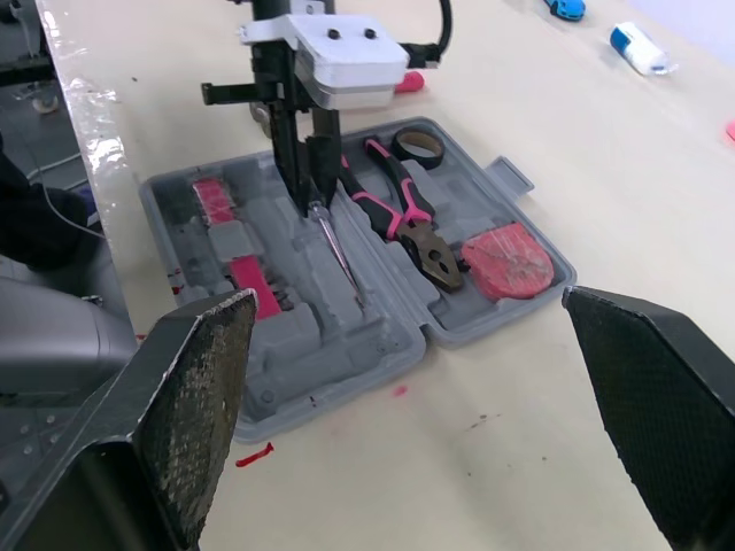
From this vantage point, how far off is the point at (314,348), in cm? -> The depth is 26.0 centimeters.
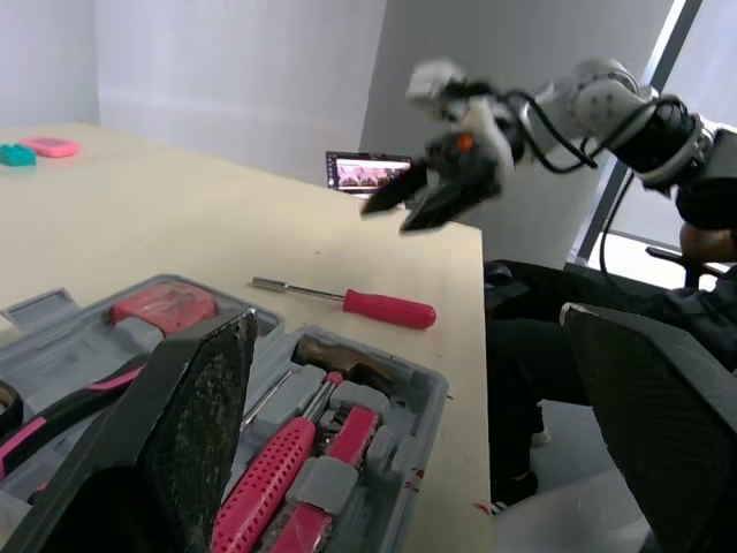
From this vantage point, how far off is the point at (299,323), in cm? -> The depth is 37.3 centimeters.
